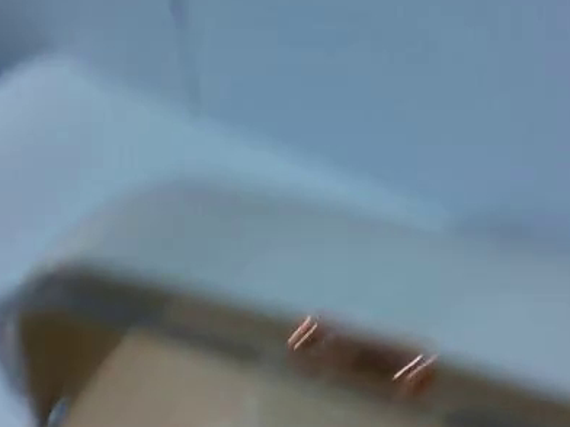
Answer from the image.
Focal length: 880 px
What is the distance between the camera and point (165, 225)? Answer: 78.2 cm
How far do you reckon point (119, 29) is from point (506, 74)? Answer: 34.4 cm
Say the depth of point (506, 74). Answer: 55.8 cm
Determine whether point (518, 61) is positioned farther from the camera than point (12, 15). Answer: No
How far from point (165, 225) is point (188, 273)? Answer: 7.1 cm
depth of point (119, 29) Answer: 75.3 cm
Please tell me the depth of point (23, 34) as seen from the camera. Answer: 84.0 cm
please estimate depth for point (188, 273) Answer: 72.9 cm
